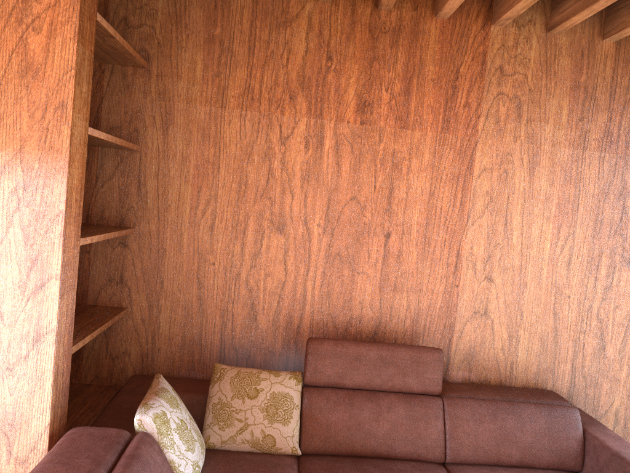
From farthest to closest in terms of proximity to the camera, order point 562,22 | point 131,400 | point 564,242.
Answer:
point 564,242, point 562,22, point 131,400

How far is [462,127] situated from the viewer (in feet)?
8.64

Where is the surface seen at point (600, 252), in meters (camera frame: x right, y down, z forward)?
(1.38, 0.06, 2.73)

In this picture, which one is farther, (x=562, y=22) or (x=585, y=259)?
(x=585, y=259)

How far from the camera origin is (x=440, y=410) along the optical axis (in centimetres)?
242

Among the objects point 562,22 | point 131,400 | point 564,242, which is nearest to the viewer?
point 131,400

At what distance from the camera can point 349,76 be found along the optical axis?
257cm

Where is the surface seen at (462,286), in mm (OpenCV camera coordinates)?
(686, 232, 2693)

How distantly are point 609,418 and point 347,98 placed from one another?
2.10 m

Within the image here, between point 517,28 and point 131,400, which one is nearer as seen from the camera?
point 131,400

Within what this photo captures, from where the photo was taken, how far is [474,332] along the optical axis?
2715mm

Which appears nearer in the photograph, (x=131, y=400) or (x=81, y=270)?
(x=131, y=400)

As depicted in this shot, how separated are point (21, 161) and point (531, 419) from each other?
7.42 ft

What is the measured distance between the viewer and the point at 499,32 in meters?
2.61

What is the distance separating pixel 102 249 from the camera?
2.54 m

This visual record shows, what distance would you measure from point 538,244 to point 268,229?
4.37 ft

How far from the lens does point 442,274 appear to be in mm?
2680

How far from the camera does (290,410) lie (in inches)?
91.0

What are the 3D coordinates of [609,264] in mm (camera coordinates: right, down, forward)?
(1436, 125, 2744)

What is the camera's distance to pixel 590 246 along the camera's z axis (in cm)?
273

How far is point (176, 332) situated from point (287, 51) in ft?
4.66

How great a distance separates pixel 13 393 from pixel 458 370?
6.35 ft

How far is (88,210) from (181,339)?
0.74 metres
